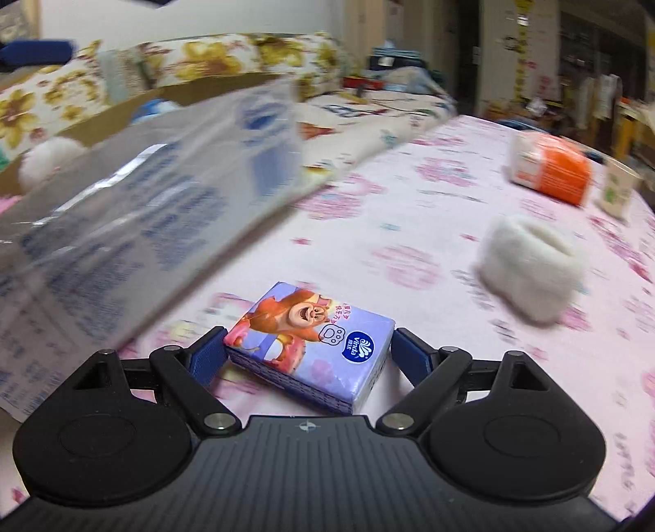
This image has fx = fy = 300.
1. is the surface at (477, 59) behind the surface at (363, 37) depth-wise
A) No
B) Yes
B
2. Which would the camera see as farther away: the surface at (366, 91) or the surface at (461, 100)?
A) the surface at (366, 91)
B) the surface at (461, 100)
B
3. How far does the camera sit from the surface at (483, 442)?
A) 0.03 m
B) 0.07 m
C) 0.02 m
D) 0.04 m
D
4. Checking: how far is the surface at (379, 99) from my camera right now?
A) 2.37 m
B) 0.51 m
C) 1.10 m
C
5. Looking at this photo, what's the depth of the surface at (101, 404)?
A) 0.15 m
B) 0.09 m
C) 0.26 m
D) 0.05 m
D
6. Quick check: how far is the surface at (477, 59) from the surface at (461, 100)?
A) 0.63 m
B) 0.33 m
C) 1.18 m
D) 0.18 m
A
